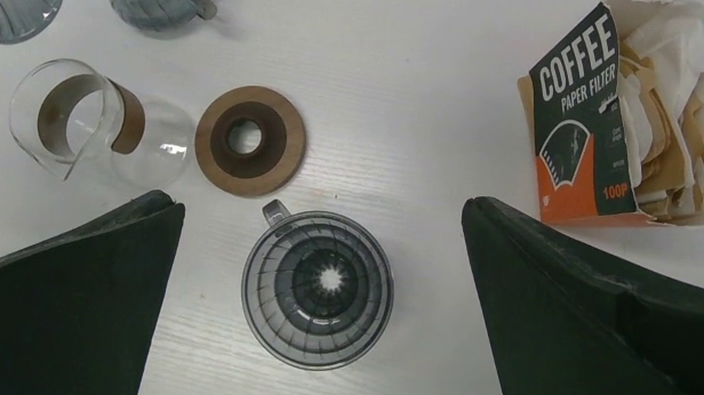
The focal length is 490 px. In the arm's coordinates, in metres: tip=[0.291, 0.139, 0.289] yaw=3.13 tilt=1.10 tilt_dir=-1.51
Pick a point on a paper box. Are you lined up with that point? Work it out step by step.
Paper box: at (569, 88)
Spot straight below the gripper: (363, 226)
Gap right in the picture ≈ 0.151 m
Gap up in the picture ≈ 0.099 m
Picture right, in the arm's axes = (cos(yaw), sin(yaw)) = (cos(3.13), sin(3.13)) = (-1.000, 0.012)
Picture up, in the arm's axes = (-sin(yaw), cos(yaw)) = (-0.012, -1.000)
Move = gap right × picture right + gap up × picture up = 0.151 × (-1.000, 0.012) + 0.099 × (-0.012, -1.000) = (-0.152, -0.097) m
Target = tip + move = (0.291, 0.139) + (-0.152, -0.097) = (0.139, 0.042) m
Distance to move = √((-0.152)² + (-0.097)²) = 0.180 m
Lined up (within 0.02 m)? 0.180 ≥ 0.02, so no
